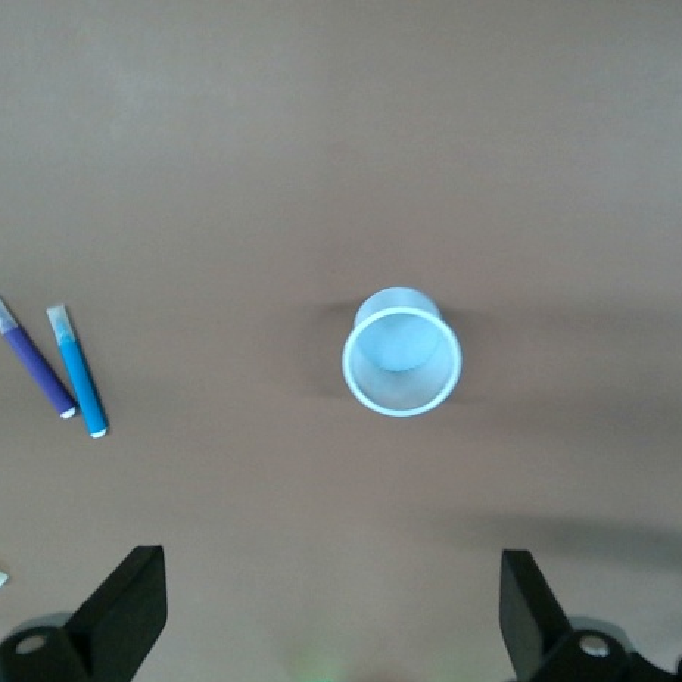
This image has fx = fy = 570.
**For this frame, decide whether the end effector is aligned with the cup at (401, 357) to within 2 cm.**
No.

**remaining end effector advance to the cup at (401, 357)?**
~15.0 in.

